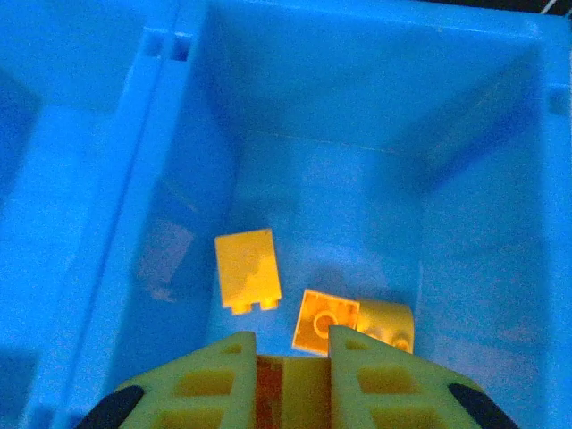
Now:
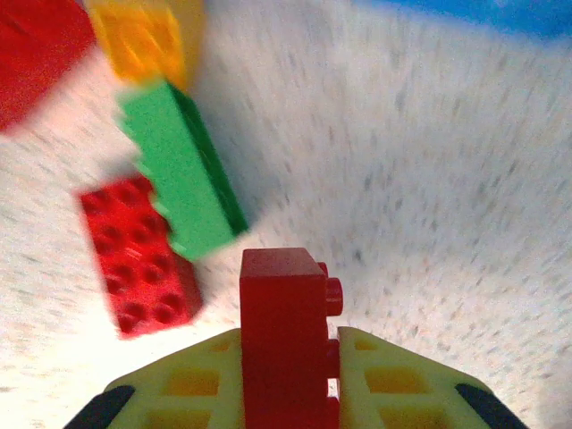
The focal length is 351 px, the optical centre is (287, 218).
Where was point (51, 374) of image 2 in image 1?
out of view
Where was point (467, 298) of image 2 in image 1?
out of view
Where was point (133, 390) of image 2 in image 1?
on the gripper
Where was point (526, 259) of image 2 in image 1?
out of view
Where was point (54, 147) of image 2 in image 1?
out of view
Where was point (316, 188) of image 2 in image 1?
out of view
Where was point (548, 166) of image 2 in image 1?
out of view
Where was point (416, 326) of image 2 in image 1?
out of view
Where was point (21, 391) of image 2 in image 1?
out of view
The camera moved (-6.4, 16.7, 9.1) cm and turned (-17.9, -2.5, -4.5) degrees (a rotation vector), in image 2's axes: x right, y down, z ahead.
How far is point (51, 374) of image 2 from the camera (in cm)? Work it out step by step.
Match in image 1: out of view, so can't triangulate
Estimated depth ~ 16.5 cm
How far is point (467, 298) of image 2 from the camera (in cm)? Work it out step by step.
Match in image 1: out of view, so can't triangulate
Estimated depth ~ 15.2 cm
